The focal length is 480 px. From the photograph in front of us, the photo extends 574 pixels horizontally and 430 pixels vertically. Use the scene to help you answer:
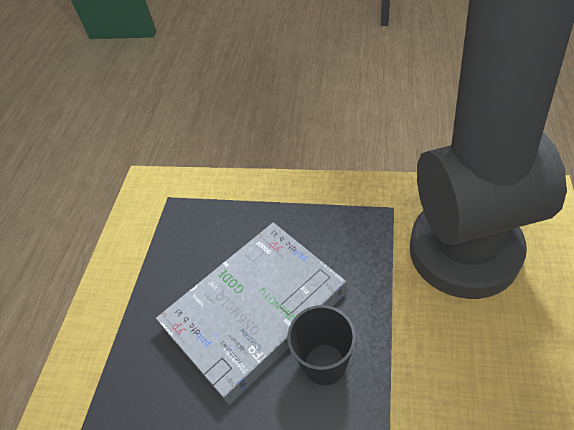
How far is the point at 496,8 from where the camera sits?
1.169ft

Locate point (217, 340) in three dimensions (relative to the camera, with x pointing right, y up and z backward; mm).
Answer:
(-79, -142, -548)

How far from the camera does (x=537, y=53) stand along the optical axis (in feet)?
1.207

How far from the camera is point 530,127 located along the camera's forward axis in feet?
1.368

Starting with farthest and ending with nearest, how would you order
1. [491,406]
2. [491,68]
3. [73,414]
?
[73,414] > [491,406] > [491,68]

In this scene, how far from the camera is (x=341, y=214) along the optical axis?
673mm

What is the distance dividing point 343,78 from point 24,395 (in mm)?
1713

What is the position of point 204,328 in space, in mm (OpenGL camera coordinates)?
(-96, -131, -558)

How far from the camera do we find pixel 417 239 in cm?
59.8

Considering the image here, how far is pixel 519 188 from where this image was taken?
465 mm

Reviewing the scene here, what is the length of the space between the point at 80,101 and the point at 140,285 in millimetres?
1928

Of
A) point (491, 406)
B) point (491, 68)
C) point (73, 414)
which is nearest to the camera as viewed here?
point (491, 68)

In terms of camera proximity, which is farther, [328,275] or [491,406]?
[328,275]

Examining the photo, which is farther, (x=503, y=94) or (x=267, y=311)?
(x=267, y=311)

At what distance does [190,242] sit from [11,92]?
7.231 ft

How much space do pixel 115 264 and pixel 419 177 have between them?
0.420 m

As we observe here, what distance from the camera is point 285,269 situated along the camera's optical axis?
1.950ft

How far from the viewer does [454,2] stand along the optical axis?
244.5 cm

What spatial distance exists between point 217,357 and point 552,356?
0.368 meters

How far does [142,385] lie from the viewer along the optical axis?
55.6cm

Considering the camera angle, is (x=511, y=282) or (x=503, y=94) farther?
(x=511, y=282)

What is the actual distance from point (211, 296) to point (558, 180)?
15.53 inches

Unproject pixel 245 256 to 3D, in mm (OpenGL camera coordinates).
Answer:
(-52, -53, -612)
